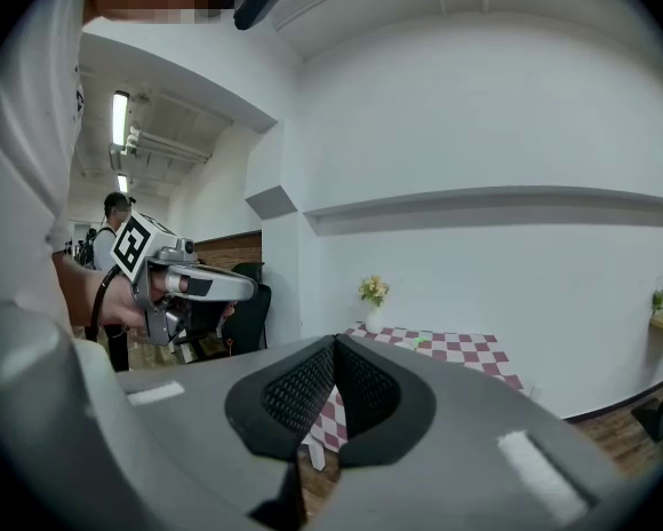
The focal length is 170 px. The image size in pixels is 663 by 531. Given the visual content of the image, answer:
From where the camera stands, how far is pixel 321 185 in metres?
0.995

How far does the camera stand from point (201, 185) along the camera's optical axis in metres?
2.396

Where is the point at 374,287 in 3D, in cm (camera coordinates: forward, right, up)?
(85.9, 21.7, -11.5)

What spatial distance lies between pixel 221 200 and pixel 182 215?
2358mm

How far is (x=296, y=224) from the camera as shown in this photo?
109.3cm

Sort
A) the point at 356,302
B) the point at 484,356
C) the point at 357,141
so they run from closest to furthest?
1. the point at 484,356
2. the point at 357,141
3. the point at 356,302

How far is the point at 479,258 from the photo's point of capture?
0.695 m

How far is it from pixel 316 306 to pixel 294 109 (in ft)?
5.095

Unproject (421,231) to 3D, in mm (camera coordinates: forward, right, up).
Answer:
(853, 487, 179)

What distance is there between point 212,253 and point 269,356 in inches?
114.87

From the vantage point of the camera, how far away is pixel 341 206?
974mm

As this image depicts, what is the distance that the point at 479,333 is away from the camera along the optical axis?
70.6 cm

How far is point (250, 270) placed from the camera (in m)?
1.137

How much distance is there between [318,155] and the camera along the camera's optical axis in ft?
3.273

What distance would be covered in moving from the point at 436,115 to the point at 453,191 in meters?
0.429

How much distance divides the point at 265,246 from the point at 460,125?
4.753ft

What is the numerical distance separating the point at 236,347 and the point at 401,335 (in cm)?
108.6

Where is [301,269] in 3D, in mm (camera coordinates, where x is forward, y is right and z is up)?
(1113, -197, -27)

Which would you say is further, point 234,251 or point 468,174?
point 234,251

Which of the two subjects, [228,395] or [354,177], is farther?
[354,177]

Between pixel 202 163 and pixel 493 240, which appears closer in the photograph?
pixel 493 240

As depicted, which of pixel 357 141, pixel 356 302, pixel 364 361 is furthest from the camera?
pixel 356 302

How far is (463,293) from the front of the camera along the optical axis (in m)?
0.751
